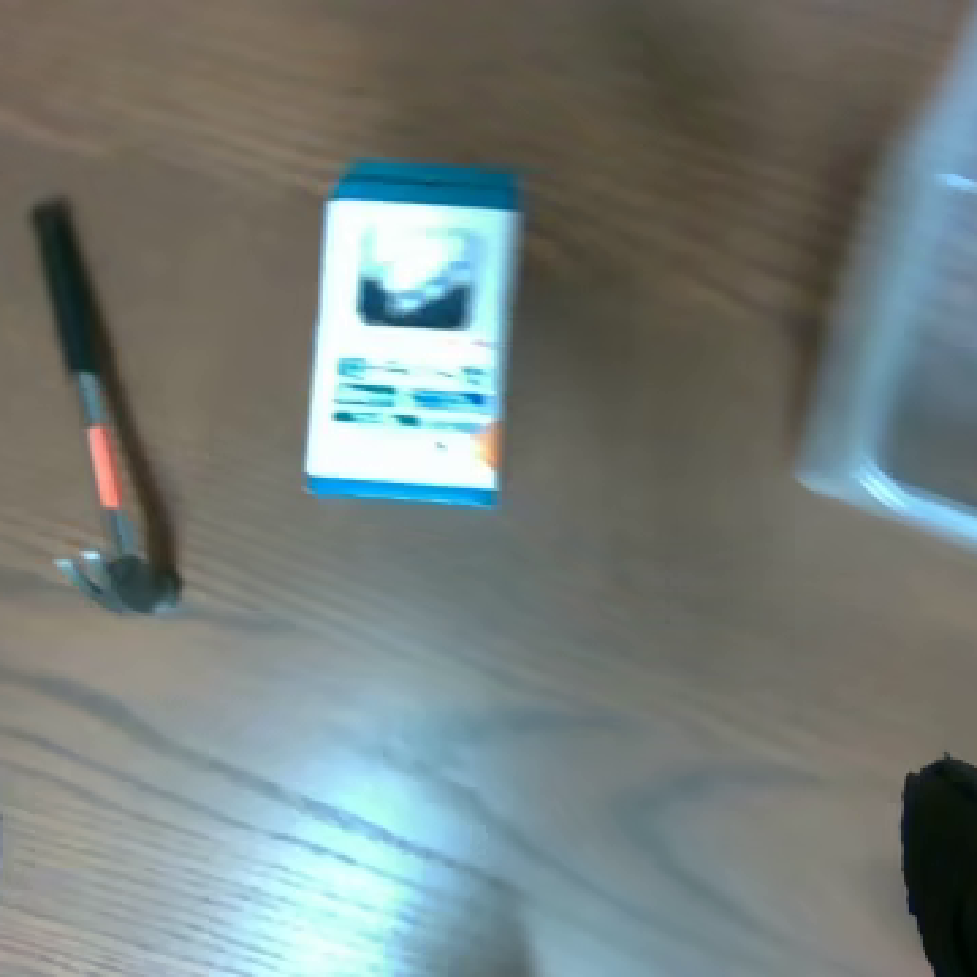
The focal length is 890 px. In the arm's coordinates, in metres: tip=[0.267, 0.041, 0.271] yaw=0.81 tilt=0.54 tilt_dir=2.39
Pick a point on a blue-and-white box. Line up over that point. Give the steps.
Blue-and-white box: at (419, 270)
Going straight down, the gripper lands at: (475, 623)
Gap right in the image ≈ -0.025 m
Gap up in the image ≈ 0.146 m
Image right, in the arm's axes = (cos(yaw), sin(yaw)) = (cos(0.81), sin(0.81)) = (0.689, 0.724)
Image up, in the arm's axes = (-sin(yaw), cos(yaw)) = (-0.724, 0.689)
Move = gap right × image right + gap up × image up = -0.025 × (0.689, 0.724) + 0.146 × (-0.724, 0.689) = (-0.123, 0.082) m
Target = tip + move = (0.267, 0.041) + (-0.123, 0.082) = (0.144, 0.123) m
Distance to move = √((-0.123)² + 0.082²) = 0.148 m
Lined up to begin with (within 0.02 m)? 0.148 ≥ 0.02, so no
